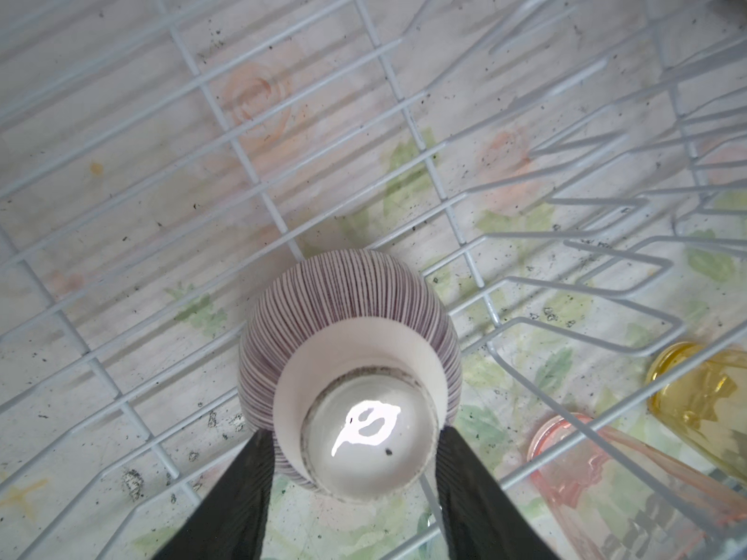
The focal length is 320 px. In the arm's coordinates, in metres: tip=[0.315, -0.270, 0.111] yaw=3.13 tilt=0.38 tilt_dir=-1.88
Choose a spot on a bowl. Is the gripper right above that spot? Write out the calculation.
Bowl: pixel (347, 301)
Spot straight below the gripper: (350, 430)
Offset right in the picture ≈ 0.002 m
Offset up in the picture ≈ 0.036 m
Picture right, in the arm's axes = (cos(yaw), sin(yaw)) = (cos(3.13), sin(3.13)) = (-1.000, 0.012)
Picture up, in the arm's axes = (-sin(yaw), cos(yaw)) = (-0.012, -1.000)
Move = offset right × picture right + offset up × picture up = 0.002 × (-1.000, 0.012) + 0.036 × (-0.012, -1.000) = (-0.002, -0.036) m
Goal = tip + move = (0.315, -0.270) + (-0.002, -0.036) = (0.313, -0.306) m
Distance to move = √((-0.002)² + (-0.036)²) = 0.036 m
Lined up (within 0.02 m)? 0.036 ≥ 0.02, so no
